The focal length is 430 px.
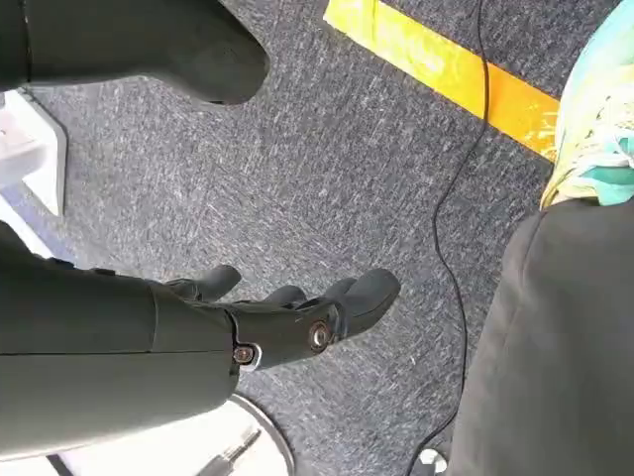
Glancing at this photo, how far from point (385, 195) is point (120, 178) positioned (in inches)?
28.52

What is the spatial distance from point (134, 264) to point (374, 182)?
0.790 meters

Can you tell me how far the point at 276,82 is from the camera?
863mm

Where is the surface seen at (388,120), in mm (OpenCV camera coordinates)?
(132, -219, 814)

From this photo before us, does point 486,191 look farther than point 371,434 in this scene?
No

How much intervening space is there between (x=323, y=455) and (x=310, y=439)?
67mm

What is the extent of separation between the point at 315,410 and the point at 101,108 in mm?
1017

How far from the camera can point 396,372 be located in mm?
1070

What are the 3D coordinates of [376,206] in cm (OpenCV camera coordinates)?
(12.0, -6.4, 89.1)

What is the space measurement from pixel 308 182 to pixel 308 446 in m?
0.865

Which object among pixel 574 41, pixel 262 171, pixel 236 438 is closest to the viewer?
pixel 574 41

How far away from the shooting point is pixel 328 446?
1292 millimetres

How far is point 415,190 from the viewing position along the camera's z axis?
0.850 metres

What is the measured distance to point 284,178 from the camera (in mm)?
941

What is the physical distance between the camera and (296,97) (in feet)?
2.824

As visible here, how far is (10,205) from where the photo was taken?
4.448 ft

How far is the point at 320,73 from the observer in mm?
825

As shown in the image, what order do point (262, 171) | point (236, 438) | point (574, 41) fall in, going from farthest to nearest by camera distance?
1. point (236, 438)
2. point (262, 171)
3. point (574, 41)

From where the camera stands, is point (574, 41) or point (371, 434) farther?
point (371, 434)

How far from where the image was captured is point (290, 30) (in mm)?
812

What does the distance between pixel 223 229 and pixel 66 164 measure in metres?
0.555

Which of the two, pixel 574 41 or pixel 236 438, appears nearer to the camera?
pixel 574 41

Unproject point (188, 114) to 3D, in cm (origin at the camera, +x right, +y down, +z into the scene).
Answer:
(-29.7, -28.5, 96.9)
